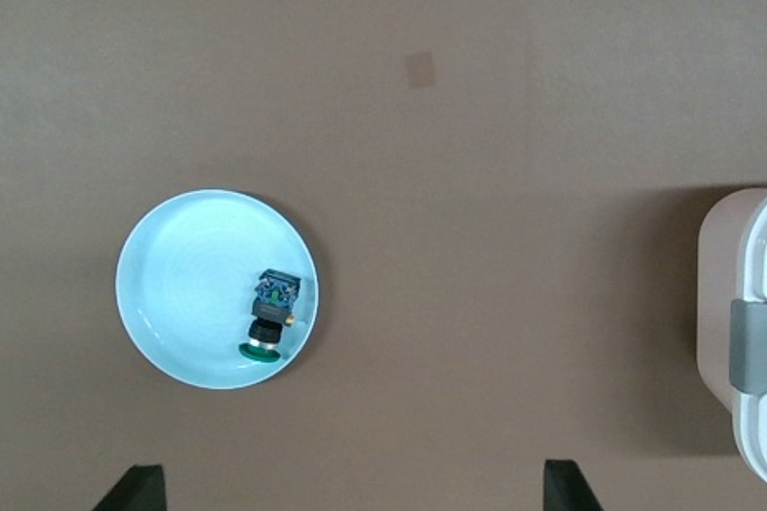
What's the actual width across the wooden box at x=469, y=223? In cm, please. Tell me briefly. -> I can't find the wooden box in this picture.
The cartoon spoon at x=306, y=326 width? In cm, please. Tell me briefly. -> I can't tell, because I don't see any cartoon spoon.
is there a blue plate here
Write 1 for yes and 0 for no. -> 1
